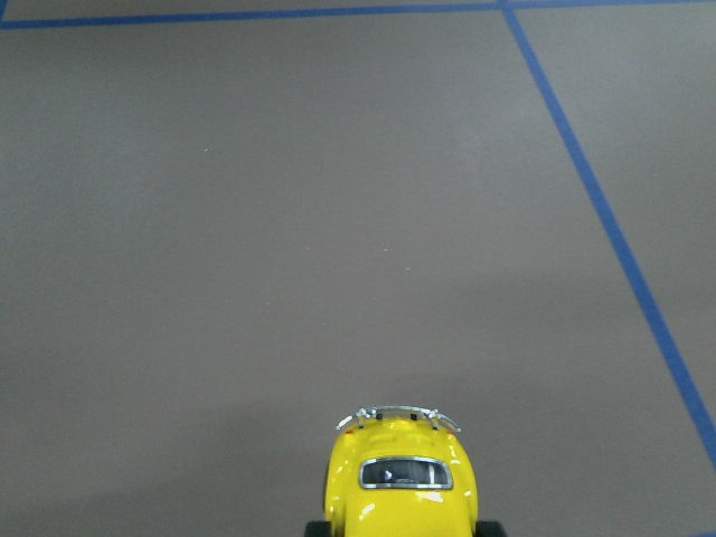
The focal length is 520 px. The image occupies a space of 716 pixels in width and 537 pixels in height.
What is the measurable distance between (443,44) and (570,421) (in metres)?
0.285

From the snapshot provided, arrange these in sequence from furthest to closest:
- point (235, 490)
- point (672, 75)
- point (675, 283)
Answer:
point (672, 75)
point (675, 283)
point (235, 490)

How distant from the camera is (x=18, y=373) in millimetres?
247

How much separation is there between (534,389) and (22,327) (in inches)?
10.14

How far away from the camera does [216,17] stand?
0.391 m

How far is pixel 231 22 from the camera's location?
39.0 cm

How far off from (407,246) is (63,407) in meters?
0.191

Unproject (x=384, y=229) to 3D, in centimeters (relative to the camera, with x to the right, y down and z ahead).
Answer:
(1.5, -2.1, 30.0)

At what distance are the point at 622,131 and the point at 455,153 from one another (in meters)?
0.120

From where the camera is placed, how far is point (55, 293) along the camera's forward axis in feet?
0.884

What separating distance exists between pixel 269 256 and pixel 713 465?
241 millimetres

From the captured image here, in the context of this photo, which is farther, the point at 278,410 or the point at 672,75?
the point at 672,75

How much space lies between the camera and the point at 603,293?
285 mm

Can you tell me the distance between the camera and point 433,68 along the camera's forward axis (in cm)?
37.8

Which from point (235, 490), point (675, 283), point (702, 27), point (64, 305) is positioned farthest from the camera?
point (702, 27)

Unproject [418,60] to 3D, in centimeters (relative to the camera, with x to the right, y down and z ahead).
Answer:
(4.5, -15.2, 38.1)

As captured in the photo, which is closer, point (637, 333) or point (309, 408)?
point (309, 408)

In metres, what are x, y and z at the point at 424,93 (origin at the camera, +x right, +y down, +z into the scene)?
(0.047, -0.122, 0.364)

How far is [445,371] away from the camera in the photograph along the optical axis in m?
0.258

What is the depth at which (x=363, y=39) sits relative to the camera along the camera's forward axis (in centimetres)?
39.1

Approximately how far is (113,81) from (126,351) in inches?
8.00

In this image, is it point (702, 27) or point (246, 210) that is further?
point (702, 27)

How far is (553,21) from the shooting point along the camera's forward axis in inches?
16.28
